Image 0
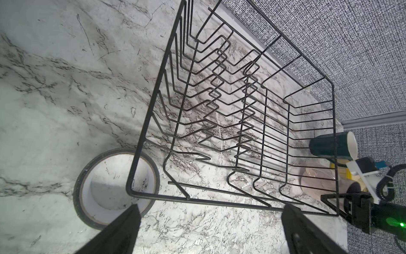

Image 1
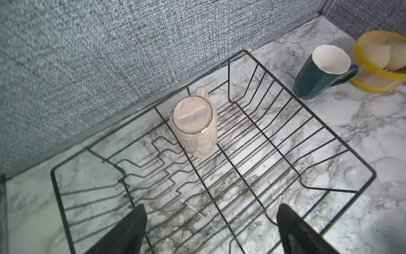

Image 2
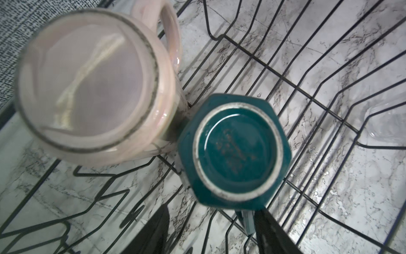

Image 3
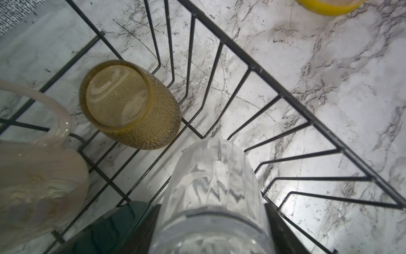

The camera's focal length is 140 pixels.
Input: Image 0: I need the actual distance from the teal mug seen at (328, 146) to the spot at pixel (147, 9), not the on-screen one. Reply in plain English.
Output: The real-world distance between the teal mug seen at (328, 146) and the spot at pixel (147, 9) is approximately 0.601 m.
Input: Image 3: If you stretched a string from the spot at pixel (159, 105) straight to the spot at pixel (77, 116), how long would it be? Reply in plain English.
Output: Measured in 3D, the distance from the spot at pixel (159, 105) to the spot at pixel (77, 116) is 0.149 m.
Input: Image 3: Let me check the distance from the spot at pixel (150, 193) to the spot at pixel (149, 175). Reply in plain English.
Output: Measured in 3D, the distance from the spot at pixel (150, 193) to the spot at pixel (149, 175) is 0.020 m.
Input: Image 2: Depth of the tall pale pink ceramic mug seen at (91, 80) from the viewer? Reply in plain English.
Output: The scene depth at the tall pale pink ceramic mug seen at (91, 80) is 0.075 m.
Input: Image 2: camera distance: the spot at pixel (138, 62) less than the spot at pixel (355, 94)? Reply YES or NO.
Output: YES
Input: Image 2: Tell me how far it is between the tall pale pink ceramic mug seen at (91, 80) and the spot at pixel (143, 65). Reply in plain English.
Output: A straight line from the tall pale pink ceramic mug seen at (91, 80) to the spot at pixel (143, 65) would be 0.027 m long.
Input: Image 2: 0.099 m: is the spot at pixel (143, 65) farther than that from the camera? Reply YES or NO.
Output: NO
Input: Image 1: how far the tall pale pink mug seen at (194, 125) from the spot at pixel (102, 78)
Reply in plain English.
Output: The actual distance between the tall pale pink mug seen at (194, 125) and the spot at pixel (102, 78) is close to 0.284 m.
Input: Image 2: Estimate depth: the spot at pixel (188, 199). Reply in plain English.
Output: The estimated depth of the spot at pixel (188, 199) from the camera is 0.196 m.
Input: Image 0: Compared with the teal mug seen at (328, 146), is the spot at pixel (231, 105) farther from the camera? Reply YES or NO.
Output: NO
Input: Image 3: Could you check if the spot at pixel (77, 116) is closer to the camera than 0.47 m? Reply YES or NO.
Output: YES
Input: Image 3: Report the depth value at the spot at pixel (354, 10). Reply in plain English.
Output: Looking through the camera, the spot at pixel (354, 10) is about 0.222 m away.
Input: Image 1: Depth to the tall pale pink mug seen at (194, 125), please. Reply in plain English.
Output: Looking through the camera, the tall pale pink mug seen at (194, 125) is about 0.234 m away.
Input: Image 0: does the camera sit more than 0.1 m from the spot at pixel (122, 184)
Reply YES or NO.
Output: YES
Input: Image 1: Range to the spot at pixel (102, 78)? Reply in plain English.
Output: The picture puts the spot at pixel (102, 78) at a depth of 0.361 m.
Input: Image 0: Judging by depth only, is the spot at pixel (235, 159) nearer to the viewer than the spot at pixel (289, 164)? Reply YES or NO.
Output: YES
